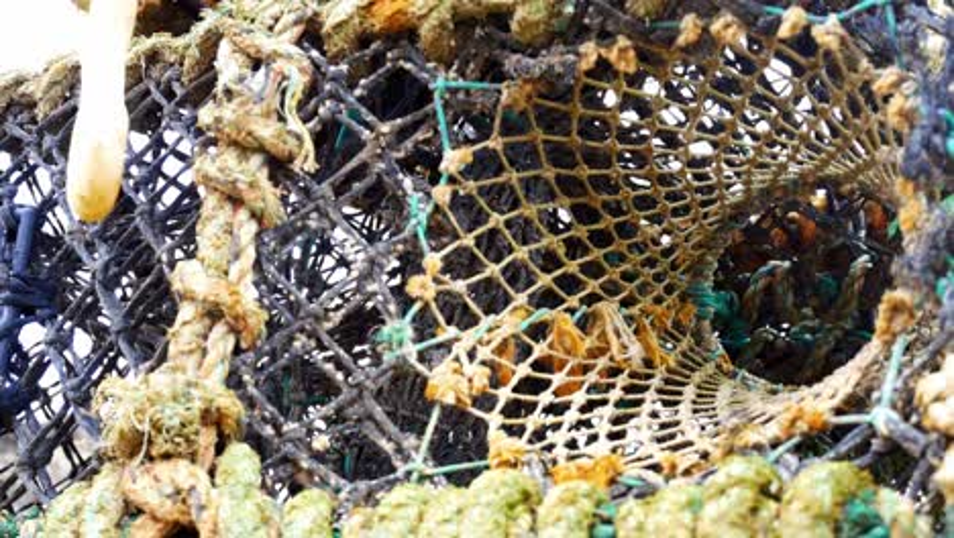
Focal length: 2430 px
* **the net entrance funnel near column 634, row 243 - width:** 27 cm
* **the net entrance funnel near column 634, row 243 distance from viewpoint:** 130 cm
